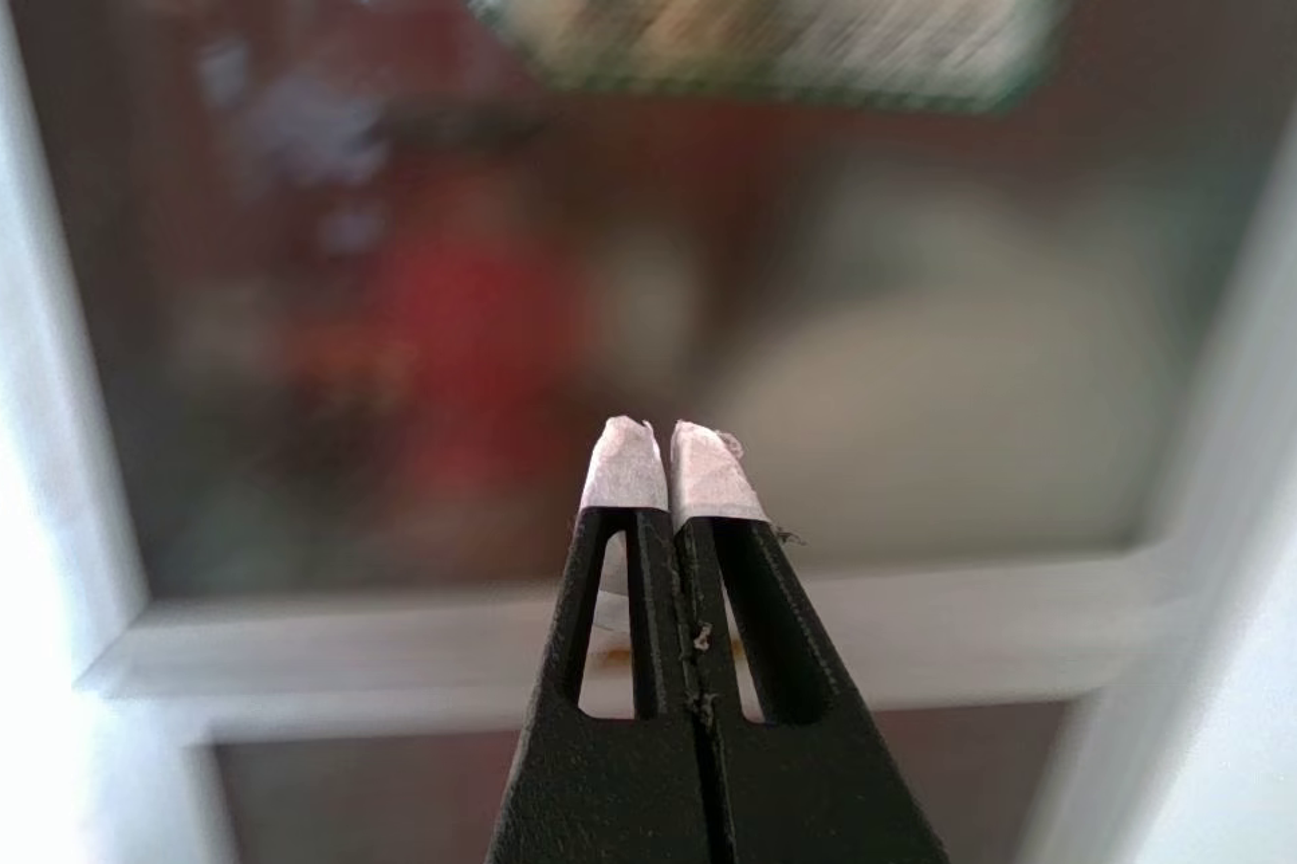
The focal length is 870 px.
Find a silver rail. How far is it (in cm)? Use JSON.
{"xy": [944, 637], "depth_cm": 49.2}
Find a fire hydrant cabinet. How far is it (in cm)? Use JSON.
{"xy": [48, 444], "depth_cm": 40.7}
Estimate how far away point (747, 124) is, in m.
0.367
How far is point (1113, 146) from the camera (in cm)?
38.1
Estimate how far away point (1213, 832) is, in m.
0.545
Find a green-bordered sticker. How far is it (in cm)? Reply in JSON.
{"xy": [787, 47], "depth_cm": 35.5}
